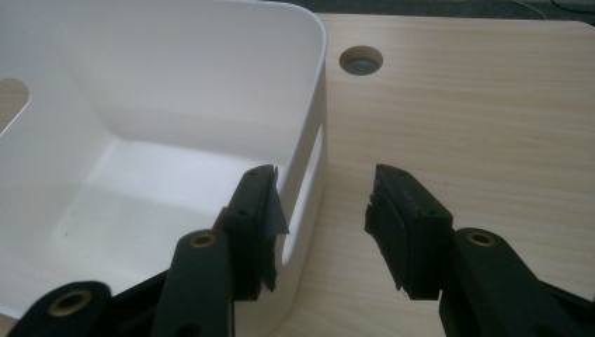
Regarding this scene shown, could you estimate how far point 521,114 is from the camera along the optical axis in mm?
285

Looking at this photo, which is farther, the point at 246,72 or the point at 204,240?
the point at 246,72

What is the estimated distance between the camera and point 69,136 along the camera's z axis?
279 mm

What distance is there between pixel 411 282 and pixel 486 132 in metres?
0.261

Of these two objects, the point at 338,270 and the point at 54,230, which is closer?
the point at 338,270

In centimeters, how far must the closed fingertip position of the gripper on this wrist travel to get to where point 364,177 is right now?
17.2

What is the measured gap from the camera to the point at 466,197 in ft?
0.837

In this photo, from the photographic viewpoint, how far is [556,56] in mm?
311

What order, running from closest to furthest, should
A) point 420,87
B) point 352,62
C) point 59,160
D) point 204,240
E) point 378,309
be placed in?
point 204,240 < point 378,309 < point 59,160 < point 420,87 < point 352,62

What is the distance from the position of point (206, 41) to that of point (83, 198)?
194mm

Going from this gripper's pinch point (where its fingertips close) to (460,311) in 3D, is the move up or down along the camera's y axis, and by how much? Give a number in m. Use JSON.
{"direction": "down", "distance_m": 0.024}

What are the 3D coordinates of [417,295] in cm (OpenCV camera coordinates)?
(3.0, 3.2, 7.5)

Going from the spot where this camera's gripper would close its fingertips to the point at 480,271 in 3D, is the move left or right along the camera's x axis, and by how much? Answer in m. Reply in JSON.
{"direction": "right", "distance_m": 0.027}

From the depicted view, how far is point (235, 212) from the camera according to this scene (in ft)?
0.241

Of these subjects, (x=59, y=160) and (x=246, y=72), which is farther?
(x=59, y=160)

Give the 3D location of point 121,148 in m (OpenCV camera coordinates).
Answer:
(-0.181, -0.021, 0.312)

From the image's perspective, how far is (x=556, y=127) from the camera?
274 mm

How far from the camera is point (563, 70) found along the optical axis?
30.2 centimetres

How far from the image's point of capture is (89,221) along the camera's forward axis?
278 millimetres

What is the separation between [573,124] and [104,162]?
446 millimetres

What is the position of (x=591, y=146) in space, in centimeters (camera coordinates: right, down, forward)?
(25.4, -1.9, 26.2)

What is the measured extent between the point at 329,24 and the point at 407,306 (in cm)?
32.6

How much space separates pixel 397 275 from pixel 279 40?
177 millimetres

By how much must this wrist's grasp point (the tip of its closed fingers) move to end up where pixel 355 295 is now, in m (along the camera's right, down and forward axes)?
(0.036, 0.090, 0.118)

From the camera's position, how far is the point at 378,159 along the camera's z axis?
11.15 inches

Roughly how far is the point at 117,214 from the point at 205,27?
18.4 centimetres

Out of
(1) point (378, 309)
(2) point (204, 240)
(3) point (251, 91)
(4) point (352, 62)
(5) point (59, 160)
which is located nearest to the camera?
(2) point (204, 240)
